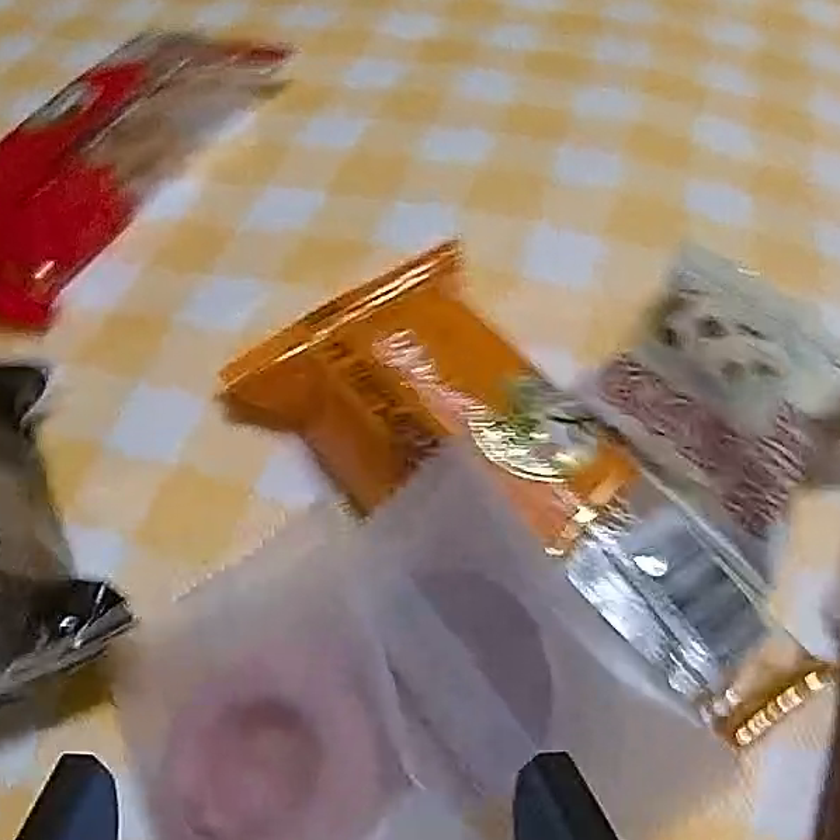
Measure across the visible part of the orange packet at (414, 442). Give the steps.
Real size ≈ 4.5 cm
Edges: (348, 497), (521, 355)
Apparent size = √((521 − 348)² + (497 − 355)²) = 224 px
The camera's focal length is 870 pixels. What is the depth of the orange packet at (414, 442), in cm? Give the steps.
Depth = focal length × real size ÷ apparent size = 870 × 4.5 ÷ 224 = 17.5 cm
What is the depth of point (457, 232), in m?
0.213
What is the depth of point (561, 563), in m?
0.135
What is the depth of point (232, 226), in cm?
22.7
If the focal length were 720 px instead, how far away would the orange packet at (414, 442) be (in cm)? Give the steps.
Depth = focal length × real size ÷ apparent size = 720 × 4.5 ÷ 224 = 14.5 cm
